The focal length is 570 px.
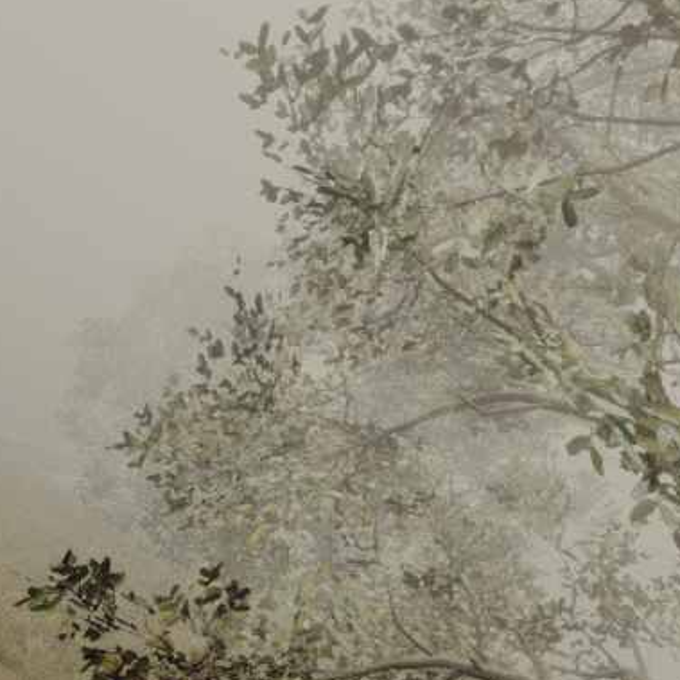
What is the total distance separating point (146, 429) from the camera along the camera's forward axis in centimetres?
2731

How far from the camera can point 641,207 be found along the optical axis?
21.7ft

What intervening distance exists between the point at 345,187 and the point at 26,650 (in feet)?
39.2

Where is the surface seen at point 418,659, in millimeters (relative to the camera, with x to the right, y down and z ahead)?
(800, 3339, 5925)

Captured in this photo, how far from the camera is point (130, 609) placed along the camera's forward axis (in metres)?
16.0

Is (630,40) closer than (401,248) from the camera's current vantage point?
No

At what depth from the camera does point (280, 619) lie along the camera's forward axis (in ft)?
81.1

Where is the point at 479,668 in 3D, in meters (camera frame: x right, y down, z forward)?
(1.41, 3.37, 5.85)

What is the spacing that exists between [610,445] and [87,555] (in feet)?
63.2

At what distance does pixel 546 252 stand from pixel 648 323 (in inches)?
239

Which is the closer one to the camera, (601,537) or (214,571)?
(214,571)

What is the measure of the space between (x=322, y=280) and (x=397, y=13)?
4752 mm

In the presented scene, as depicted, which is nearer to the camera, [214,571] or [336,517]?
[214,571]

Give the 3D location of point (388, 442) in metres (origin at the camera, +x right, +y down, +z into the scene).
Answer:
(0.71, 1.60, 8.87)

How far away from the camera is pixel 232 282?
29.6 m

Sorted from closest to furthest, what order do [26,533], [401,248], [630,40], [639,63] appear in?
1. [401,248]
2. [630,40]
3. [639,63]
4. [26,533]

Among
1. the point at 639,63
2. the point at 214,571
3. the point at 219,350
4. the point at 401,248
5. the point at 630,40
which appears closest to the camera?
the point at 401,248

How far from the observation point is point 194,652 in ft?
17.2

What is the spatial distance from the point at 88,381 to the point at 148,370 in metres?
5.30

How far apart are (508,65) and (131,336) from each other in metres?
28.4

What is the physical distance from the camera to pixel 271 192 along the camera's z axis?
209 inches

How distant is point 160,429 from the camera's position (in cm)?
733
